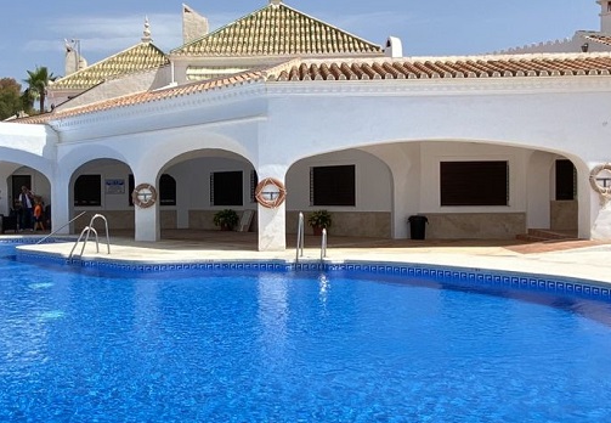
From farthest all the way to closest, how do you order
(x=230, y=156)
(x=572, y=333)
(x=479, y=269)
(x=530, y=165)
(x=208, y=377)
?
1. (x=230, y=156)
2. (x=530, y=165)
3. (x=479, y=269)
4. (x=572, y=333)
5. (x=208, y=377)

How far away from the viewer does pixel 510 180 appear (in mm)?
21179

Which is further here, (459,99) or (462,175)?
(462,175)

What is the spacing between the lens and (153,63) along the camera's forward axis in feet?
109

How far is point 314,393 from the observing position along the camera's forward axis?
6.78 metres

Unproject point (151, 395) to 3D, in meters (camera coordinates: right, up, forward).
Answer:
(-1.59, -1.89, 6.65)

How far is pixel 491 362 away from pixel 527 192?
14.3 metres

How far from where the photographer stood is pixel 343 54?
25.9 metres

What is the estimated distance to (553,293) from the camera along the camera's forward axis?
1245cm

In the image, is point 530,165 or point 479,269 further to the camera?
point 530,165

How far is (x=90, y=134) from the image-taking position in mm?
22788

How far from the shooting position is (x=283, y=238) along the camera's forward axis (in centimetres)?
1766

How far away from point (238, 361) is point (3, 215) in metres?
21.3

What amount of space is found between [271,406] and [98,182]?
23.9 meters

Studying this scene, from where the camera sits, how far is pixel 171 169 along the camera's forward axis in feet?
87.2

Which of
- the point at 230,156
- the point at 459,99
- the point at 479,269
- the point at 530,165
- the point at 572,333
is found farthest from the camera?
the point at 230,156

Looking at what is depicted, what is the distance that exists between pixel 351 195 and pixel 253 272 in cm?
825

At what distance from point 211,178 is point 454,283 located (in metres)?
14.4

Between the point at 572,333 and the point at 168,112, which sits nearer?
the point at 572,333

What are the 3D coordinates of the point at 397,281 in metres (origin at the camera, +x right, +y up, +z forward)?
(1.93, -1.48, 14.02)

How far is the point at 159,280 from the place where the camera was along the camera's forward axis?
14439 millimetres

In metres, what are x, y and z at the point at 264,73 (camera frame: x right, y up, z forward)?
(-1.14, 3.73, 17.57)

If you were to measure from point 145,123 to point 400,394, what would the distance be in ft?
52.1
